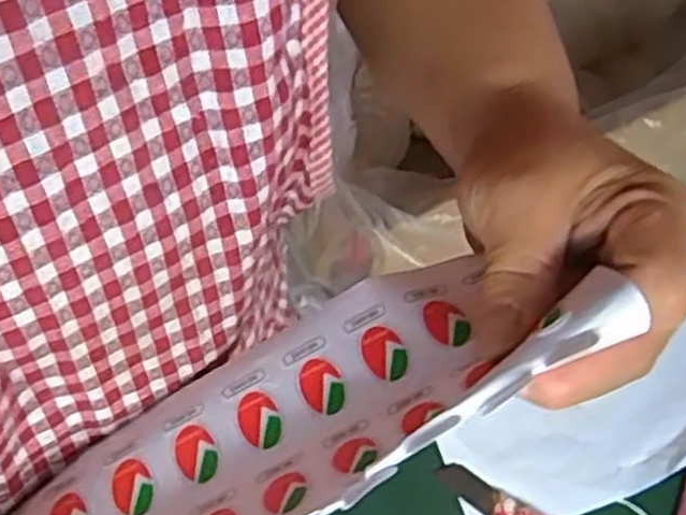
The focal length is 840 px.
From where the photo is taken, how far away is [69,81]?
198 millimetres

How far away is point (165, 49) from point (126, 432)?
5.07 inches

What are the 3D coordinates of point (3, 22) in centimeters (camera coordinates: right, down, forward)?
(-7.5, -5.2, 18.5)

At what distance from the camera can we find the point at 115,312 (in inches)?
9.55

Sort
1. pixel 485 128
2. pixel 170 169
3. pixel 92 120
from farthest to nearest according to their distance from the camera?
pixel 485 128
pixel 170 169
pixel 92 120

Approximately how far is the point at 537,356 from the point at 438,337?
43 mm

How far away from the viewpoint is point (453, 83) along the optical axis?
32.4 centimetres

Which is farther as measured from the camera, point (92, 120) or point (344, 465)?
point (344, 465)

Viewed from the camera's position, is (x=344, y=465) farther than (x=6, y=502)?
No

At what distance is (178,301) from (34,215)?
6.0cm

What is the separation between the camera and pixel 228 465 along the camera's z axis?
25.5 centimetres

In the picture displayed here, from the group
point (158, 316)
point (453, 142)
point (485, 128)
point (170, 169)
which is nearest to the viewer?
point (170, 169)

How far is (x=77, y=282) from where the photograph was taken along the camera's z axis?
0.227 meters

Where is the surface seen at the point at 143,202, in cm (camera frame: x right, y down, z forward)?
(-5.4, -1.5, 22.6)

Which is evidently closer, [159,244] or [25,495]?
[159,244]

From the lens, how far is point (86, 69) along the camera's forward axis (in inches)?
7.83

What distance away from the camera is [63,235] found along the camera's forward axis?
21.6cm

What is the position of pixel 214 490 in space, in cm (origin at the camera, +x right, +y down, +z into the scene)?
(-3.9, 7.0, 25.1)

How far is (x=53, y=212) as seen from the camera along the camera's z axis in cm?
21.1

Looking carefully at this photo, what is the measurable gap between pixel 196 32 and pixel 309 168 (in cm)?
7.4

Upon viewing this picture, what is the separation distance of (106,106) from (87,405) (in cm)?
10.4

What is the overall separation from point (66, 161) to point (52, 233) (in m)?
0.020

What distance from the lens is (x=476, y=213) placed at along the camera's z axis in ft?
0.888
